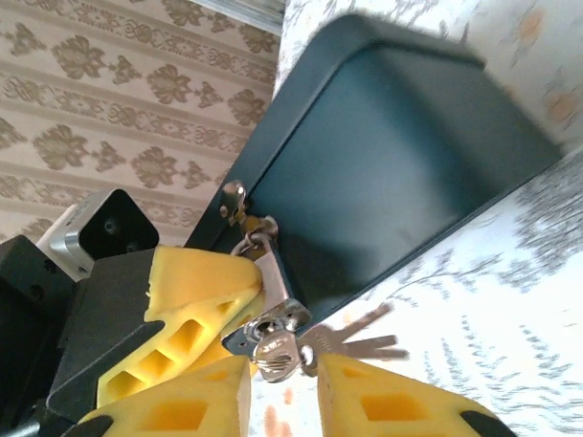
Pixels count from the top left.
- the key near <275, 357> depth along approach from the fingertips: 2.1 centimetres
